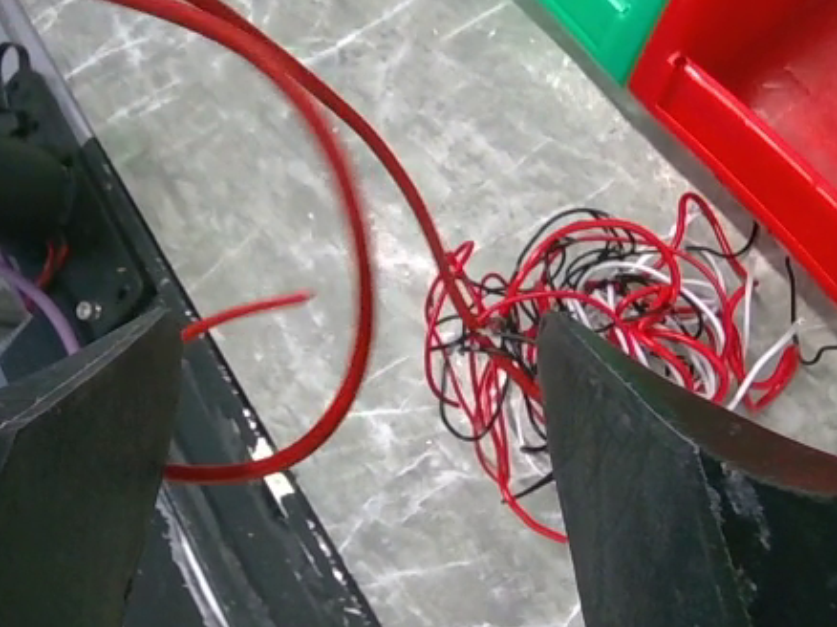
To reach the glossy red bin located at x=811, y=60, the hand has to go right.
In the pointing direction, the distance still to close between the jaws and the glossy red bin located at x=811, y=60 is 6.0 in.
